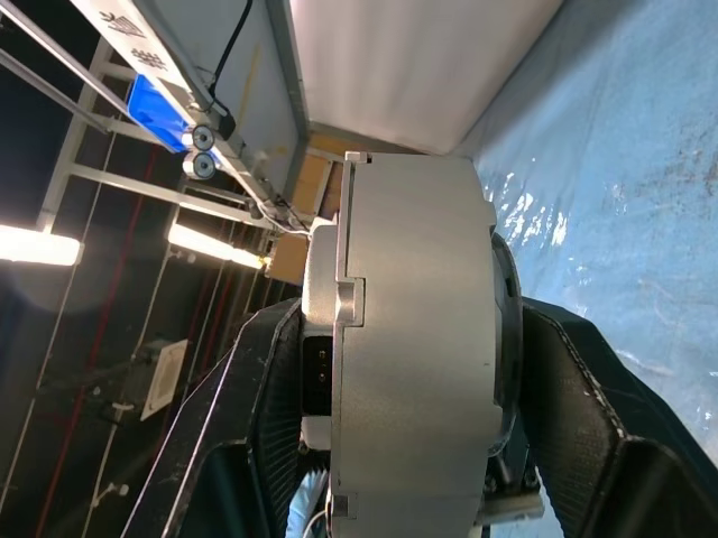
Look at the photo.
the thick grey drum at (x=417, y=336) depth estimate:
7.5 centimetres.
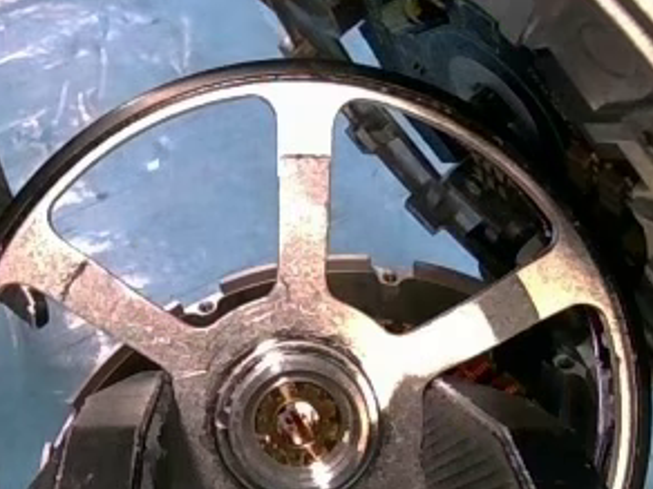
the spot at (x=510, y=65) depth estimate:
9.9 centimetres.
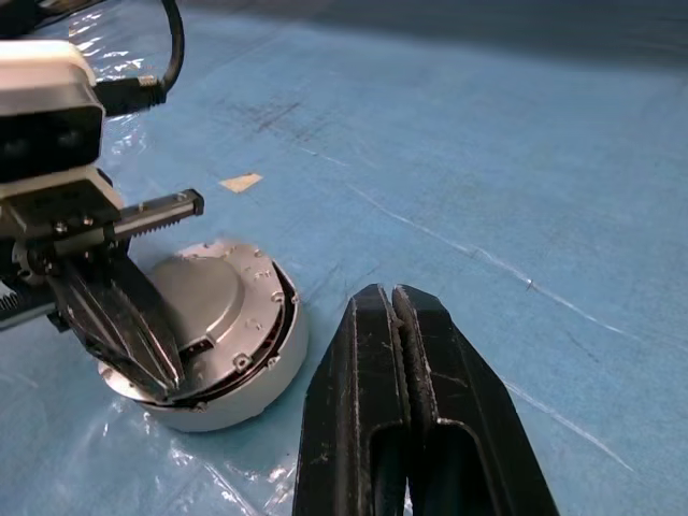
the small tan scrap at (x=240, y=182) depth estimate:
35.0 centimetres.
